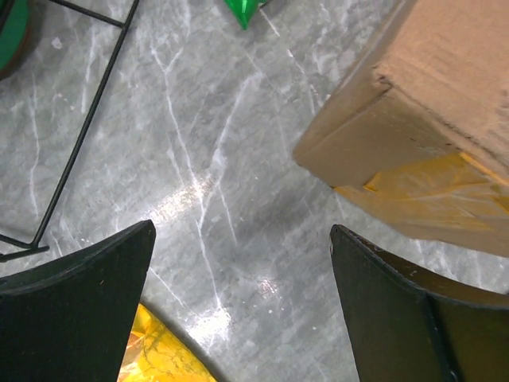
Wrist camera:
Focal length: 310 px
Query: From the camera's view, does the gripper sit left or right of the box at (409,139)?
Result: Left
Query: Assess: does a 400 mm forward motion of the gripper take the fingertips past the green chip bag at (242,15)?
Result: Yes
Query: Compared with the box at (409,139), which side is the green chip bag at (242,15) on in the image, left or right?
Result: Left
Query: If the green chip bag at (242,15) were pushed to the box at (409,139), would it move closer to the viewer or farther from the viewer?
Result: Closer
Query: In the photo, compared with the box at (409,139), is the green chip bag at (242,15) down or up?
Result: Up
